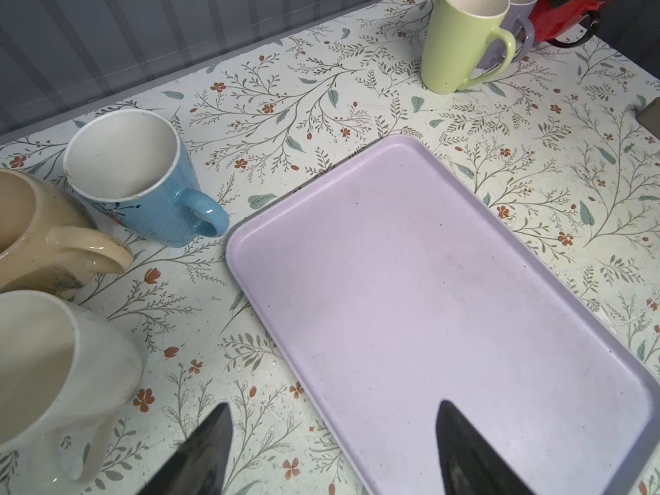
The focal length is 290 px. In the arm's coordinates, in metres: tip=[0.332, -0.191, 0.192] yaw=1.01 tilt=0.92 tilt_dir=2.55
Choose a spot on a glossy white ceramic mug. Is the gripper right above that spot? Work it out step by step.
Glossy white ceramic mug: at (28, 366)
Going straight down, the gripper lands at: (322, 411)
Error right in the picture ≈ -0.213 m
Error up in the picture ≈ 0.029 m
Picture right, in the arm's axes = (cos(yaw), sin(yaw)) = (cos(1.01), sin(1.01)) = (0.532, 0.847)
Picture up, in the arm's axes = (-sin(yaw), cos(yaw)) = (-0.847, 0.532)
Move = error right × picture right + error up × picture up = -0.213 × (0.532, 0.847) + 0.029 × (-0.847, 0.532) = (-0.138, -0.165) m
Goal = tip + move = (0.332, -0.191) + (-0.138, -0.165) = (0.194, -0.356) m
Distance to move = √((-0.138)² + (-0.165)²) = 0.215 m
Lined up (within 0.02 m)? 0.215 ≥ 0.02, so no
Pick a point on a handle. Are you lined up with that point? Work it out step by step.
Handle: at (213, 218)
Going straight down, the gripper lands at: (322, 411)
Error right in the picture ≈ -0.088 m
Error up in the picture ≈ 0.128 m
Picture right, in the arm's axes = (cos(yaw), sin(yaw)) = (cos(1.01), sin(1.01)) = (0.532, 0.847)
Picture up, in the arm's axes = (-sin(yaw), cos(yaw)) = (-0.847, 0.532)
Move = error right × picture right + error up × picture up = -0.088 × (0.532, 0.847) + 0.128 × (-0.847, 0.532) = (-0.155, -0.006) m
Goal = tip + move = (0.332, -0.191) + (-0.155, -0.006) = (0.177, -0.197) m
Distance to move = √((-0.155)² + (-0.006)²) = 0.155 m
Lined up (within 0.02 m)? 0.155 ≥ 0.02, so no
